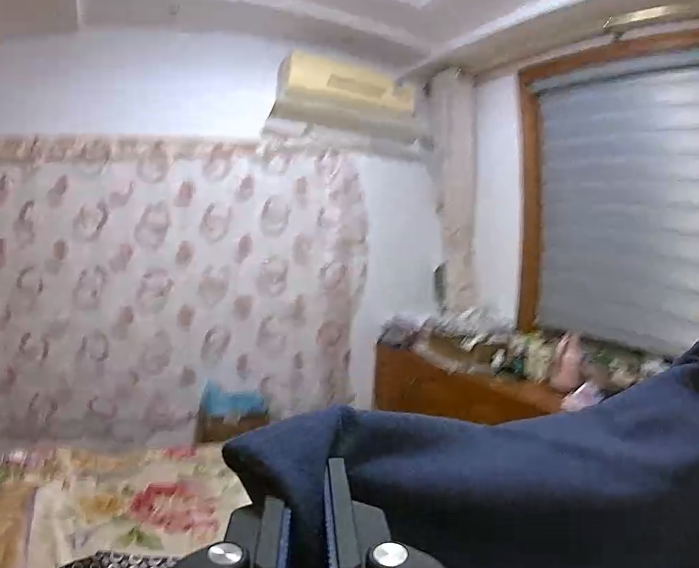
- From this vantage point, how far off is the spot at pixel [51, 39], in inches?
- I'd estimate 63.7 in.
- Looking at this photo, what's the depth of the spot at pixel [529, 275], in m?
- Around 2.151 m.
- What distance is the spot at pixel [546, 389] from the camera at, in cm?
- 173.7 cm, roughly.
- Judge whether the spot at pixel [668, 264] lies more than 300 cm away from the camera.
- No.
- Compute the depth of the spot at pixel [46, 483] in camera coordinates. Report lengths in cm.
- About 94.2 cm.
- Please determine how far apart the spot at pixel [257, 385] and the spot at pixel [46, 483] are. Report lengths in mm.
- Just about 1371 mm.
